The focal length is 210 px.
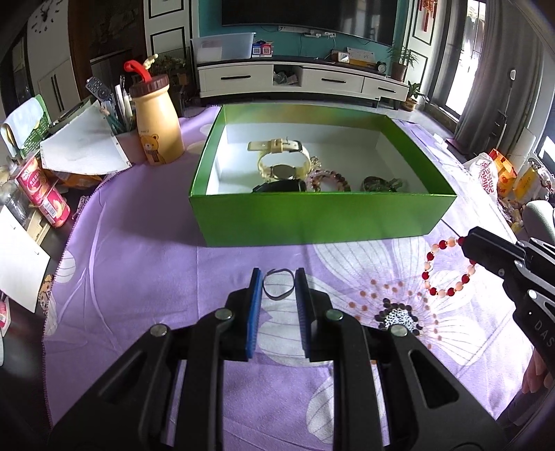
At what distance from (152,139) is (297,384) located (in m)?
0.355

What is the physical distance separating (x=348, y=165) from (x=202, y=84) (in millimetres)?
1633

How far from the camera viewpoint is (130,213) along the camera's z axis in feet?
0.769

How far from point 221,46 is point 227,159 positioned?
5.138 ft

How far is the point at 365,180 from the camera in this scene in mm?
280

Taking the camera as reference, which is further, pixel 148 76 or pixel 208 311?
pixel 148 76

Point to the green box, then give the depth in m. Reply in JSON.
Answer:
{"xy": [322, 218], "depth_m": 0.188}

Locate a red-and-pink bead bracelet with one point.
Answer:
[447, 269]

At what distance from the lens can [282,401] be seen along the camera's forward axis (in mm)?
122

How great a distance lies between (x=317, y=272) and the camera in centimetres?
20.0

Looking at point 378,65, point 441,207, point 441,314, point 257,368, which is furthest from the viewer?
point 378,65

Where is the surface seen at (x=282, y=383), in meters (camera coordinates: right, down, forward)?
(0.004, 0.129, 0.133)

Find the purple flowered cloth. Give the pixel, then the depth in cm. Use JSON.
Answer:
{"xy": [138, 277], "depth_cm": 18.1}

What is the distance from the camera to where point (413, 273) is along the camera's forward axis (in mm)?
200

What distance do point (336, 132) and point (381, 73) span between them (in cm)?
199.9

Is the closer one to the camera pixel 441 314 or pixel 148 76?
pixel 441 314

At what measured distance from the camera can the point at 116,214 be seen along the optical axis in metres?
0.231

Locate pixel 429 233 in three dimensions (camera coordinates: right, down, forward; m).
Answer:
(0.207, 0.019, 0.236)

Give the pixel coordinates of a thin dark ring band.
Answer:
(278, 285)

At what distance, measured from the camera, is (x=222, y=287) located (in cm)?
18.6

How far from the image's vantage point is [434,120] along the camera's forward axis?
6.420 ft
